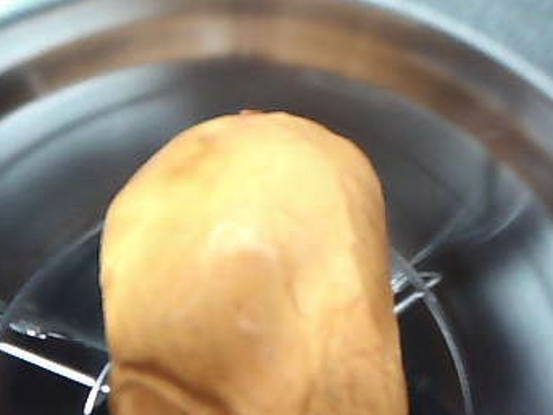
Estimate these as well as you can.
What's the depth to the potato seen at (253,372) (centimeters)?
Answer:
Around 10.2 centimetres.
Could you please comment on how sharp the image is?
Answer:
Soft and somewhat blurry
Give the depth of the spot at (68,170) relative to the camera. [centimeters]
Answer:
Around 12.5 centimetres.
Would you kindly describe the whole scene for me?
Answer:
A rounded, yellow-orange object that looks like a potato fills the lower centre of the view. Around and behind it is a shiny, dark, round surface with a metallic rim, and thin curved and straight bright lines show on either side. A bit of grey-blue background is visible at the top right.
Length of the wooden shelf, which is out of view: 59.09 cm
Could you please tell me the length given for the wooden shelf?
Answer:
59.09 cm
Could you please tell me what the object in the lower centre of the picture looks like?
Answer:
A yellow-orange, potato-like object
